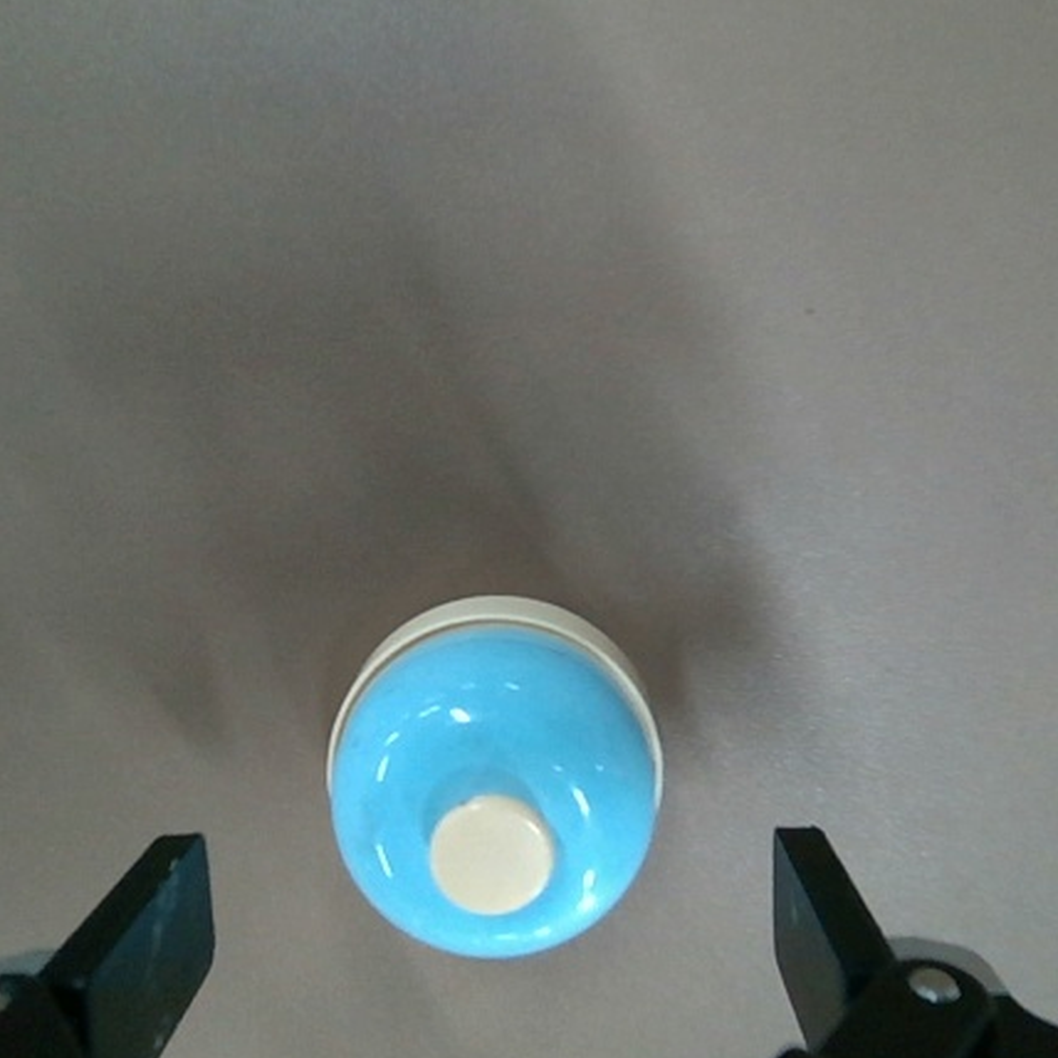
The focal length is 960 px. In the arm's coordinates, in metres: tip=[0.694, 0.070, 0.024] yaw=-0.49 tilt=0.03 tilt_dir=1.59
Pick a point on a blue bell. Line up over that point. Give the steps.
Blue bell: at (495, 777)
Spot straight below the gripper: (491, 846)
Gap right in the picture ~ 0.001 m
Gap up in the picture ~ 0.017 m
Picture right, in the arm's axes = (cos(yaw), sin(yaw)) = (cos(-0.49), sin(-0.49)) = (0.882, -0.471)
Picture up, in the arm's axes = (-sin(yaw), cos(yaw)) = (0.471, 0.882)
Move = gap right * picture right + gap up * picture up = 0.001 * (0.882, -0.471) + 0.017 * (0.471, 0.882) = (0.009, 0.015) m
Goal = tip + move = (0.694, 0.070) + (0.009, 0.015) = (0.703, 0.085) m
Length of the move = sqrt(0.009**2 + 0.015**2) = 0.017 m
Lined up before the move (within 0.02 m)? 0.017 < 0.02, so yes
